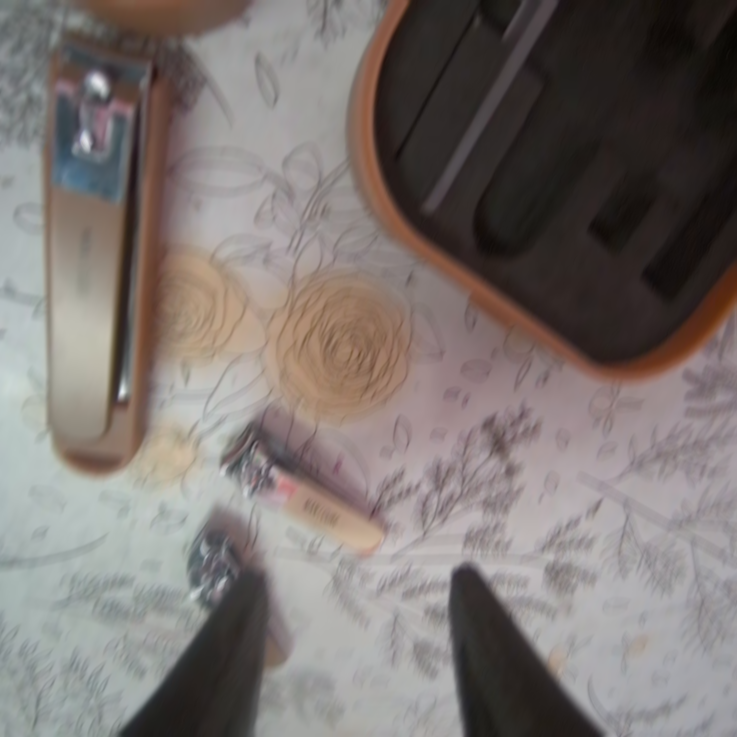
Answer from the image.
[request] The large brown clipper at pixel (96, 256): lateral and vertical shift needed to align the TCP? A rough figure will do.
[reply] Left by 53 mm / up by 69 mm
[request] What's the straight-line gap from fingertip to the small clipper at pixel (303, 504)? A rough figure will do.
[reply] 29 mm
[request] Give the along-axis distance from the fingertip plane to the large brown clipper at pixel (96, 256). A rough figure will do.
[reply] 20 mm
